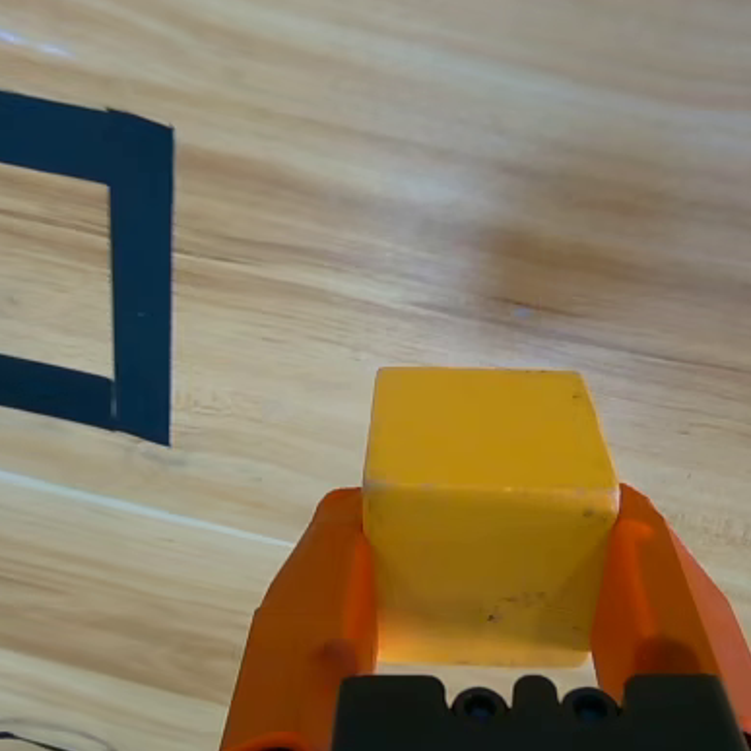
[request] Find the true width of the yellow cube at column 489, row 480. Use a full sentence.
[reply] The span of the yellow cube at column 489, row 480 from edge to edge is 4.1 centimeters.
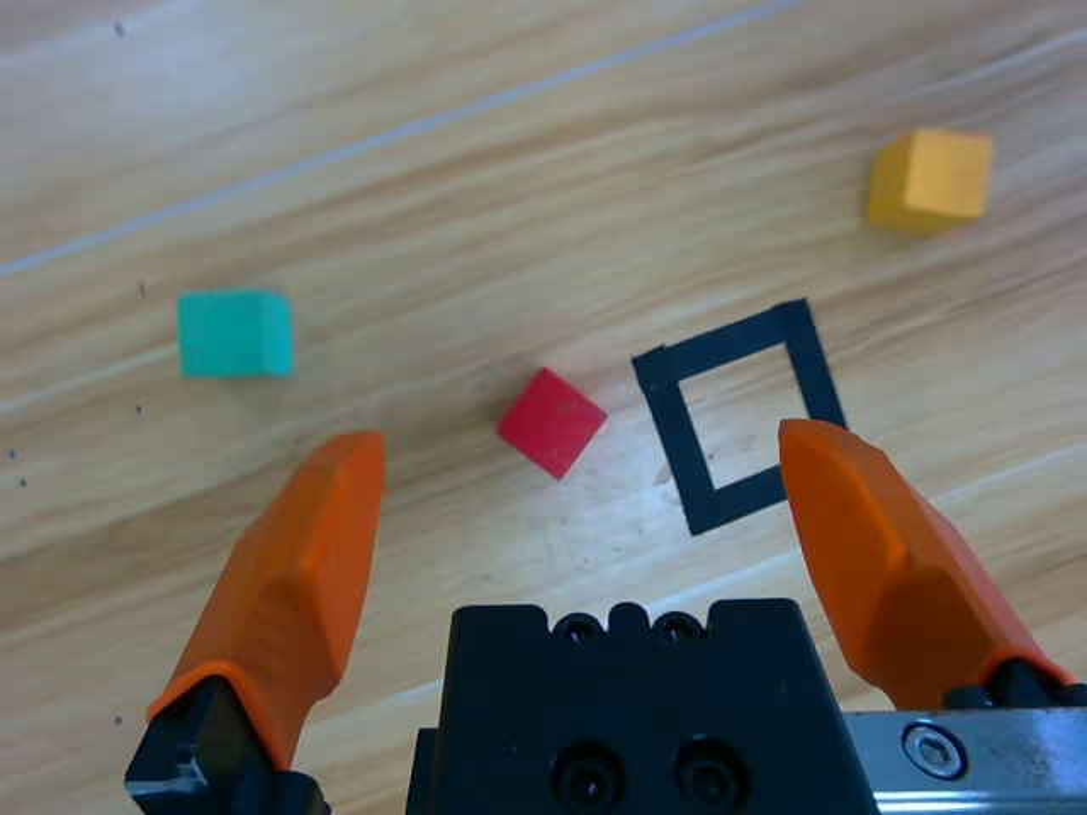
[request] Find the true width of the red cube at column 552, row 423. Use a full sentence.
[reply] The span of the red cube at column 552, row 423 from edge to edge is 4.0 centimeters.
